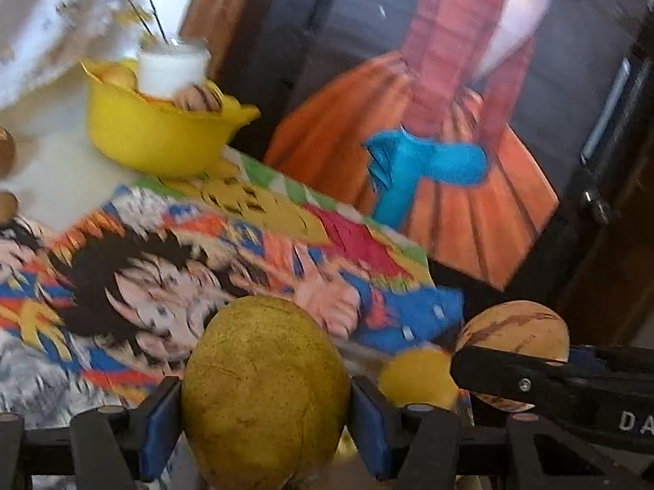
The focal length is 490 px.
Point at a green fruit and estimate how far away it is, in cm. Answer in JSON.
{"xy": [266, 399], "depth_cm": 11.7}
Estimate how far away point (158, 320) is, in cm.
33.8
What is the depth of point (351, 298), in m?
0.45
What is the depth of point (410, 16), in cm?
77.0
